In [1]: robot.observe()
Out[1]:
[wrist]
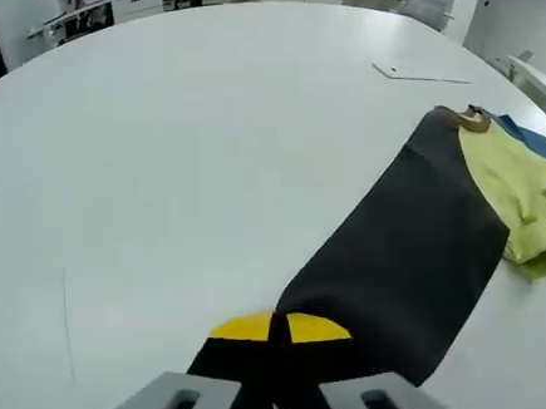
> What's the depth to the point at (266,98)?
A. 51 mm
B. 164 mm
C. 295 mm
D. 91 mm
C.
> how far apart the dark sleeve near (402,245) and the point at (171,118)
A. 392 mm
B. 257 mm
B.
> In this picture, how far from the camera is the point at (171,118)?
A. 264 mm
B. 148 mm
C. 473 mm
A.
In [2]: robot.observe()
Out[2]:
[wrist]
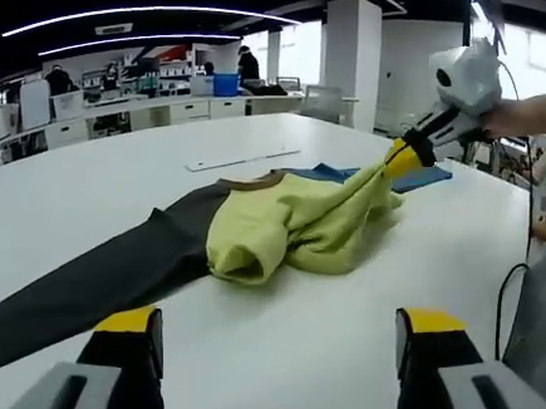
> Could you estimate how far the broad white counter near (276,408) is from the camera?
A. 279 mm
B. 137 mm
B.
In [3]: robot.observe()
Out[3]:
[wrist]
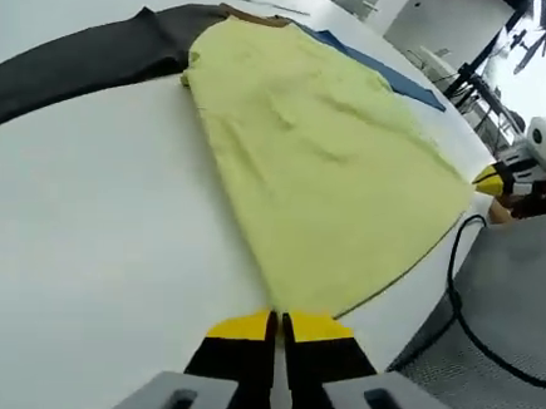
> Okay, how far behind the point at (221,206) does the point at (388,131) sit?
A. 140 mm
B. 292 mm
A.
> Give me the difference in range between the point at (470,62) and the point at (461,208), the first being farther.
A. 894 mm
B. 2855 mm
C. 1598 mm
B.
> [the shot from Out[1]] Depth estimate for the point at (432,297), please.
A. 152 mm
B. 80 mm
A.
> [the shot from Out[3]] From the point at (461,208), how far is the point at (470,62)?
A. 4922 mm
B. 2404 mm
A.
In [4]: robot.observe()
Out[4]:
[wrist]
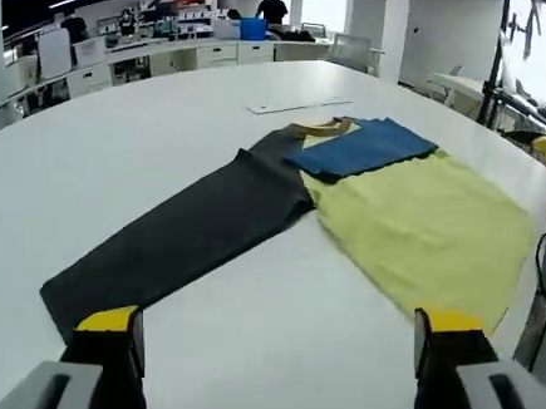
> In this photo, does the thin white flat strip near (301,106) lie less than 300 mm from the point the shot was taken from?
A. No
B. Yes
A.
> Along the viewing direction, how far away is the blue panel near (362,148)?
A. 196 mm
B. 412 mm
B.
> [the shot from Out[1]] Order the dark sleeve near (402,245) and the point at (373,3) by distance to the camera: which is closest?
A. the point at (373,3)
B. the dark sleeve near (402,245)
B.
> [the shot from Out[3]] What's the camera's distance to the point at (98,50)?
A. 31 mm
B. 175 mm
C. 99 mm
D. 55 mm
B.
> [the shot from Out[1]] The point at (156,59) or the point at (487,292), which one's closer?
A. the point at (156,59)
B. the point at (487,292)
B.
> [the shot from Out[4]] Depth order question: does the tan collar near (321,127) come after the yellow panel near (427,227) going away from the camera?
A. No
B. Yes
B.
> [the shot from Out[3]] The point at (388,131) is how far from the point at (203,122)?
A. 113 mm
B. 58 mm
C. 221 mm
C.
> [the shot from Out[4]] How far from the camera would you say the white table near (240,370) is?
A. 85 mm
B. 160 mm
B.
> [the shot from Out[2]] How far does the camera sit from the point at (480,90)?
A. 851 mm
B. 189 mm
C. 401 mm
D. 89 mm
B.
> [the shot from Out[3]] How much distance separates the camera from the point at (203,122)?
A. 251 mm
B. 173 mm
B.
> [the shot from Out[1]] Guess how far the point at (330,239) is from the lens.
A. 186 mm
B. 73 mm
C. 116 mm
A.
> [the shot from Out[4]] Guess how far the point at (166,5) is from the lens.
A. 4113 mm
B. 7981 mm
A.
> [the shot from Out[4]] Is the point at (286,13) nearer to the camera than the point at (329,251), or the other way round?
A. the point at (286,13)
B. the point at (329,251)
B.
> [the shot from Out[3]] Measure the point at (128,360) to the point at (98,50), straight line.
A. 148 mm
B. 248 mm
B.
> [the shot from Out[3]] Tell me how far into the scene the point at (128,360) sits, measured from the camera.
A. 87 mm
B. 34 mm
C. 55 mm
A.
